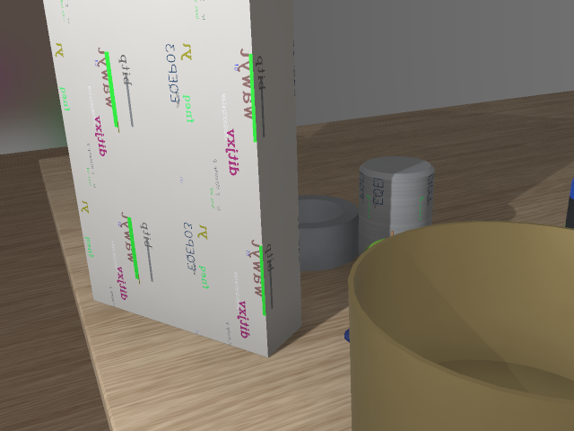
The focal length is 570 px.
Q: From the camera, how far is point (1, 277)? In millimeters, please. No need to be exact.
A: 2367 millimeters.
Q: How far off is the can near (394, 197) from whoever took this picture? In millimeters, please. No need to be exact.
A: 542 millimeters.
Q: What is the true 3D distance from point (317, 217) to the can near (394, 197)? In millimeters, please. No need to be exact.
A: 149 millimeters.
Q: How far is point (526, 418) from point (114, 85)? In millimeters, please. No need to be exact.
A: 367 millimeters.
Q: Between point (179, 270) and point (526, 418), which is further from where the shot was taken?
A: Point (179, 270).
